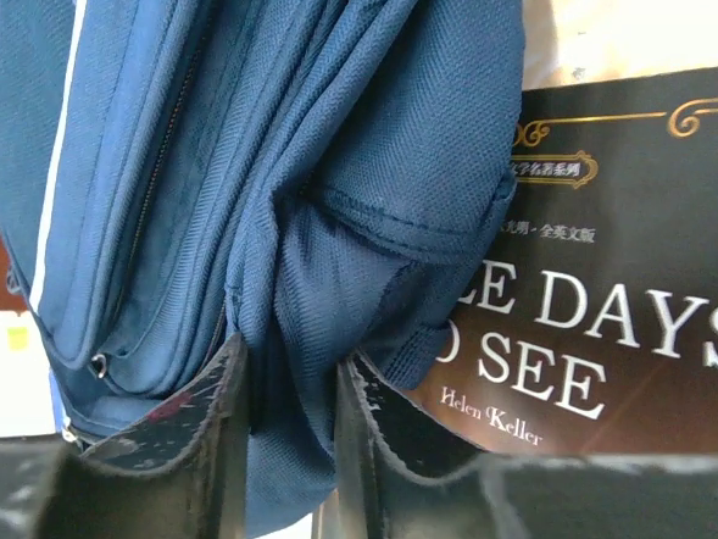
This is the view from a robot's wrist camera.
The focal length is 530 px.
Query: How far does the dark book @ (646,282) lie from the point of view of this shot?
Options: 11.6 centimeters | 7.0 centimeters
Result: 11.6 centimeters
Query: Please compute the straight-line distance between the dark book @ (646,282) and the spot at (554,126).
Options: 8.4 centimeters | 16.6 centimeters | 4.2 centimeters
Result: 4.2 centimeters
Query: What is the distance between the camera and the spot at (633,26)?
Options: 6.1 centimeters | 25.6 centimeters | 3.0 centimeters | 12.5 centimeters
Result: 12.5 centimeters
